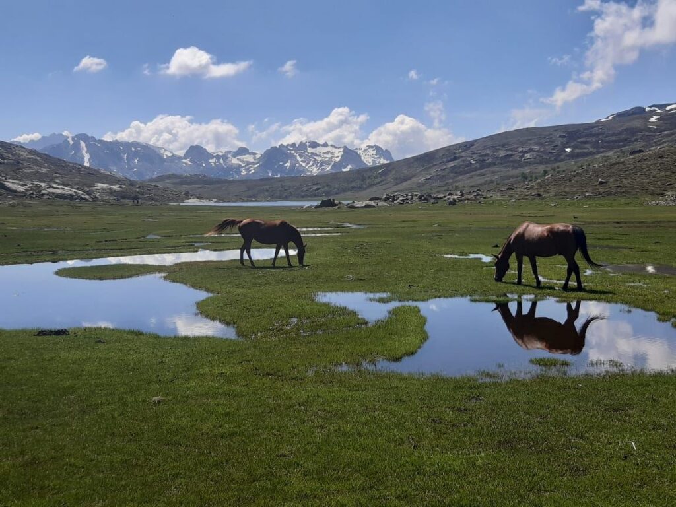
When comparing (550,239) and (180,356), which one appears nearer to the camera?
(180,356)

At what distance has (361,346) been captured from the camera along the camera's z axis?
58.7ft

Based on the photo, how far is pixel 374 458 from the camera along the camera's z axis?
969 centimetres

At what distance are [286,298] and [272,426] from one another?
1514 cm

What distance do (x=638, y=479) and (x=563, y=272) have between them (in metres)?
26.6

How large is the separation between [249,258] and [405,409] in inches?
1169

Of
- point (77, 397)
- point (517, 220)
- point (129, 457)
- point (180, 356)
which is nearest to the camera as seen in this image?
point (129, 457)

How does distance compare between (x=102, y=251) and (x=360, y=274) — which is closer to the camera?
(x=360, y=274)

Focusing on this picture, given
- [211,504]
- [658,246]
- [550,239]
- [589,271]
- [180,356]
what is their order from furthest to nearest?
1. [658,246]
2. [589,271]
3. [550,239]
4. [180,356]
5. [211,504]

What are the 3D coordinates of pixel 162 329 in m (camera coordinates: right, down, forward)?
(-8.45, 3.68, 21.64)

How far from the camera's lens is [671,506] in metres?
7.85

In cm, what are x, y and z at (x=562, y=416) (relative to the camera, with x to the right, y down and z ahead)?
(569, 412, 1136)

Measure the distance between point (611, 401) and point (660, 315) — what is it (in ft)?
38.4

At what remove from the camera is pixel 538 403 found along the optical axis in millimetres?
12188

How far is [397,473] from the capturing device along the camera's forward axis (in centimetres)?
916

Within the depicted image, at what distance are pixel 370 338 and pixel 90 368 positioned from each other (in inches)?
417

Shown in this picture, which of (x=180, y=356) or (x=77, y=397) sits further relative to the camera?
(x=180, y=356)

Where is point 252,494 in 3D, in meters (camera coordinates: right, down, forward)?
(-1.64, 4.62, 8.62)

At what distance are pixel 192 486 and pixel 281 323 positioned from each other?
12.8m

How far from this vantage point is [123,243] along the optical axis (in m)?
55.2

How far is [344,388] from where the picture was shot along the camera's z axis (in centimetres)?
1368

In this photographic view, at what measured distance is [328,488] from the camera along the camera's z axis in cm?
869

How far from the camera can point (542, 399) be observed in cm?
1246
